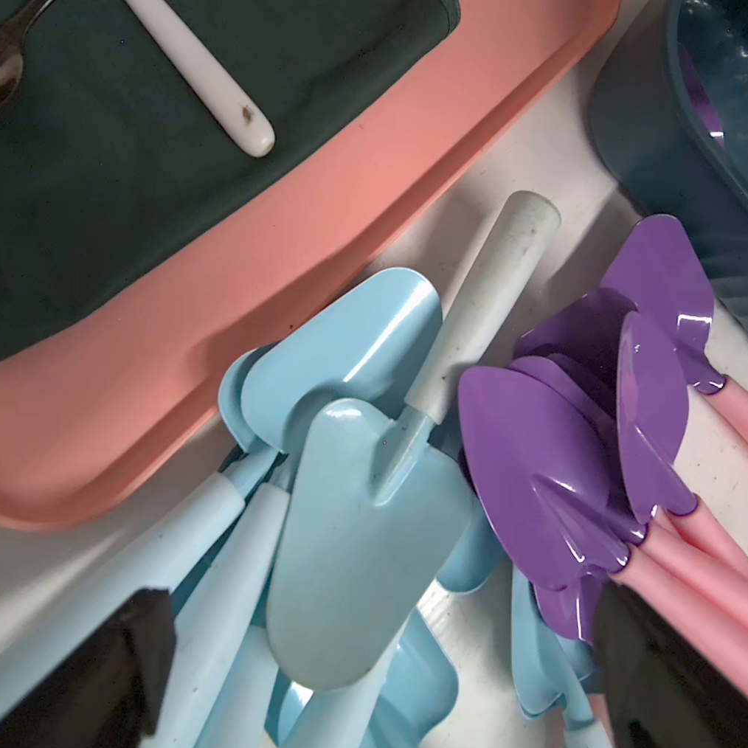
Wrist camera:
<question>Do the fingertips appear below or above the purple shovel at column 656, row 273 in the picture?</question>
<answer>below</answer>
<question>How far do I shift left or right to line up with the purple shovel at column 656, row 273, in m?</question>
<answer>0.146 right</answer>
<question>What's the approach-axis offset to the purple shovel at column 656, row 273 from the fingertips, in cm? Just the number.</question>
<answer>18.7</answer>
